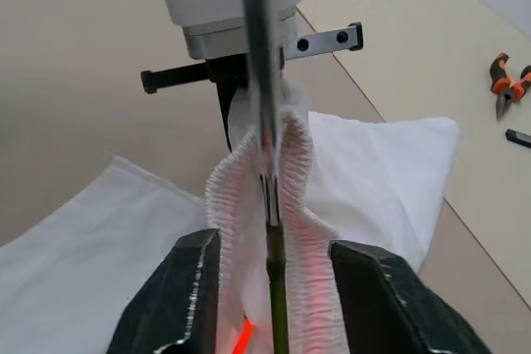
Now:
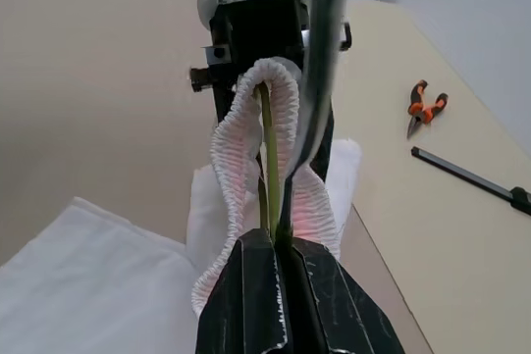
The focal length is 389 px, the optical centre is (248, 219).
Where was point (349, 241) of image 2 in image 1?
[444, 241]
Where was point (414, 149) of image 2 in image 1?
[510, 132]
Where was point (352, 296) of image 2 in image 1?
on the gripper
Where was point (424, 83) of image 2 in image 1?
[505, 56]
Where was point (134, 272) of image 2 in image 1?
hidden
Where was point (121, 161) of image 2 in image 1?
[167, 166]
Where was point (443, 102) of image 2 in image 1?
out of view
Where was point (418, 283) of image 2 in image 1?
out of view
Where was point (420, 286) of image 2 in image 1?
out of view
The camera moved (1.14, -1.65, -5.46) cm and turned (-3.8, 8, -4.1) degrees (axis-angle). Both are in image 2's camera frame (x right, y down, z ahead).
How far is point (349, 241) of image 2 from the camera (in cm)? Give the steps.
Match in image 1: (444, 241)
Lens distortion: small
With the camera's turn undone = (444, 241) rotated by (3.8, -8, 4.1) degrees = (379, 226)
Disparity in x = 379 - 349 = 30 px
Pixels from centre = 379 - 248 = 131 px
Depth = (focal length × move right - pixels from centre × move ahead) / disparity = (389 × 1.14 - 131 × (-5.46)) / 30 = (443.46 - (-715.26)) / 30 = 1158.72 / 30 = 38.6 cm
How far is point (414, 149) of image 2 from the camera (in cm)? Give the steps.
Match in image 1: (510, 132)
Lens distortion: small
With the camera's turn undone = (510, 132) rotated by (3.8, -8, 4.1) degrees = (446, 129)
Disparity in x = 446 - 414 = 32 px
Pixels from centre = 446 - 248 = 198 px
Depth = (focal length × move right - pixels from centre × move ahead) / disparity = (389 × 1.14 - 198 × (-5.46)) / 32 = (443.46 - (-1081.08)) / 32 = 1524.54 / 32 = 47.6 cm
